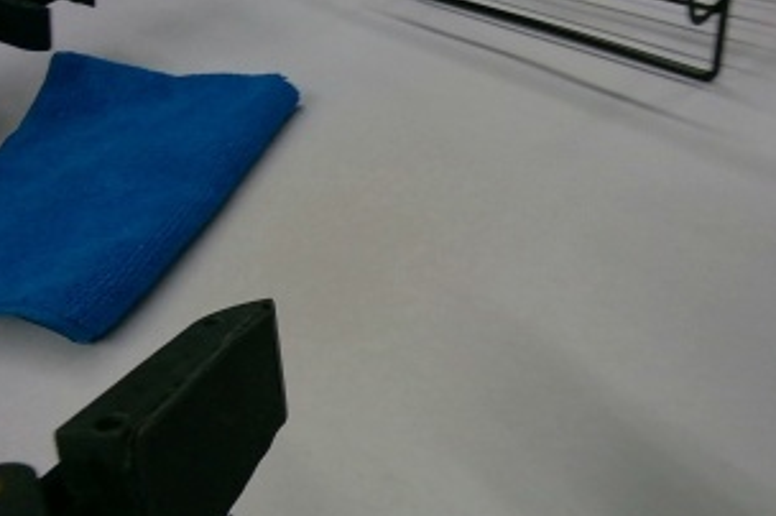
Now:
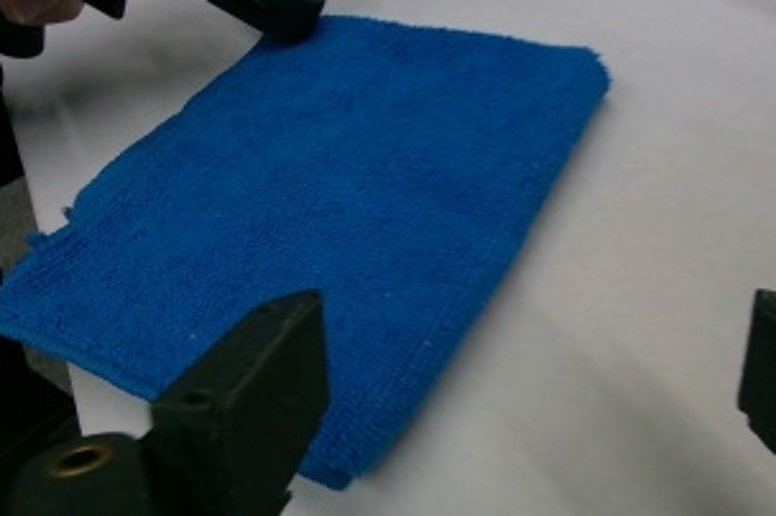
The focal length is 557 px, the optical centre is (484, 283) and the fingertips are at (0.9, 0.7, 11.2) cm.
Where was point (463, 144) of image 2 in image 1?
[188, 139]
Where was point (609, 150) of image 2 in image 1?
[297, 137]
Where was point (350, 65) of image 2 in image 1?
[130, 103]
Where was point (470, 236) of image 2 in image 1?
[189, 191]
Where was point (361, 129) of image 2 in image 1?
[128, 141]
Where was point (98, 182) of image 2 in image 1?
out of view
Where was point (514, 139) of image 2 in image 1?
[219, 131]
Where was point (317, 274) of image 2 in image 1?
[85, 229]
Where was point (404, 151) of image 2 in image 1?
[151, 149]
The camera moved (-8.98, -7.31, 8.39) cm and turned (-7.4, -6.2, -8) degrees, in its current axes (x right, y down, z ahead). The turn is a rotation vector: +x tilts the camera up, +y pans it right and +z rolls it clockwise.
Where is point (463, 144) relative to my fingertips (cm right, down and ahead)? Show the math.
Match in image 1: (188, 139)
Lens distortion: small
Corrected for the turn = (188, 139) rotated by (7.4, 6.2, 8) degrees = (277, 32)
Parallax in x = 277 − 463 = -186 px
Pixels from centre = 277 − 484 = -207 px
Depth = (focal length × move right − pixels from centre × move ahead) / parallax = (557 × (-8.98) − (-207) × 8.39) / (-186) = (-5001.86 − (-1736.73)) / (-186) = -3265.13 / (-186) = 17.6 cm
Right of the camera = (x − centre x) × depth / focal length = (463 − 484) × 17.6 / 557 = -0.7 cm
Down from the camera = (y − centre y) × depth / focal length = (144 − 283) × 17.6 / 557 = -4.4 cm
From the fingertips = (right, down, depth) − fingertips = (-0.7, -4.4, 17.6) − (0.9, 0.7, 11.2) = (-1.6, -5.1, 6.4) cm
Between the fingers? no
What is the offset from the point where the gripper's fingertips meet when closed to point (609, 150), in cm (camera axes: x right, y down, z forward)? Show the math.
Match in image 1: (297, 137)
Lens distortion: small
Corrected for the turn = (297, 137) rotated by (7.4, 6.2, 8) degrees = (382, 41)
Parallax in x = 382 − 609 = -227 px
Pixels from centre = 382 − 484 = -102 px
Depth = (focal length × move right − pixels from centre × move ahead) / parallax = (557 × (-8.98) − (-102) × 8.39) / (-227) = (-5001.86 − (-855.78)) / (-227) = -4146.08 / (-227) = 18.3 cm
Right of the camera = (x − centre x) × depth / focal length = (609 − 484) × 18.3 / 557 = 4.1 cm
Down from the camera = (y − centre y) × depth / focal length = (150 − 283) × 18.3 / 557 = -4.4 cm
From the fingertips = (right, down, depth) − fingertips = (4.1, -4.4, 18.3) − (0.9, 0.7, 11.2) = (3.2, -5.1, 7.1) cm
Between the fingers? no
